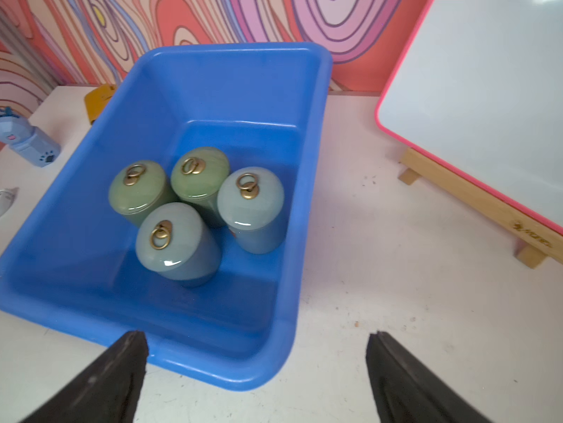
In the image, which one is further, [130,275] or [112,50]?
[112,50]

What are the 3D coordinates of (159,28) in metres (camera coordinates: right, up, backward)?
(-0.248, 0.345, -0.459)

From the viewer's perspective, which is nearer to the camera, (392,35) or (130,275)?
(130,275)

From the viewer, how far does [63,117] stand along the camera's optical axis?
50.1 centimetres

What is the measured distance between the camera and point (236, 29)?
1.456ft

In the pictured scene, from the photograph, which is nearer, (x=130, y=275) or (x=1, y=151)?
(x=130, y=275)

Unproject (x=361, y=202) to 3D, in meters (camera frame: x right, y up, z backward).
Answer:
(0.118, 0.012, -0.367)

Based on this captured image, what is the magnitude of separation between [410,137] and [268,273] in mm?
254

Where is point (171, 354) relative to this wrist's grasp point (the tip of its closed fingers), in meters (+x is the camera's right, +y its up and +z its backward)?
(-0.077, -0.051, -0.079)

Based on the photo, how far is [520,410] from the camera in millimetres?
253

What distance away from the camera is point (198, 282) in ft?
0.998

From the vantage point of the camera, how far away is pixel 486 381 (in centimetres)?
26.4

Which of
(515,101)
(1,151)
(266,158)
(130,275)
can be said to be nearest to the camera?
(515,101)

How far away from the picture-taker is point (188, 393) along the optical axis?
0.264 meters

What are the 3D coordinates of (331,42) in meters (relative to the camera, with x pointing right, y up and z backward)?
(0.089, 0.286, -0.440)

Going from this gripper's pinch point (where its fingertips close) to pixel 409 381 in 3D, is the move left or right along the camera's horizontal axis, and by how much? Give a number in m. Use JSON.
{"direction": "right", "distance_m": 0.046}

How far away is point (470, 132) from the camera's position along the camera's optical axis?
28.9cm

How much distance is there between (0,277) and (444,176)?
0.509 meters

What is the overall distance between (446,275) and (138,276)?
41.4 centimetres

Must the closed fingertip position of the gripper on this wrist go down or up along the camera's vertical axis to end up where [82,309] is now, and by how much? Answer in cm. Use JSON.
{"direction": "down", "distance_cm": 3.4}

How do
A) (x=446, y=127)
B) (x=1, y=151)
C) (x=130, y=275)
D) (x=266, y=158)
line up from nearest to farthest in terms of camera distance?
(x=446, y=127), (x=130, y=275), (x=266, y=158), (x=1, y=151)

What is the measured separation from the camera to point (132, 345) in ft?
0.280

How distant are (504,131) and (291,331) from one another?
0.295 m

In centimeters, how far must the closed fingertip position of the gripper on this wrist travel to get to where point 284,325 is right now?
9.2

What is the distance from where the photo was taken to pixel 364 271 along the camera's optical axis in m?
0.320

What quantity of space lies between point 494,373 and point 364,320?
13.1 cm

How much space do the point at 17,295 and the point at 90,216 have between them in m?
0.128
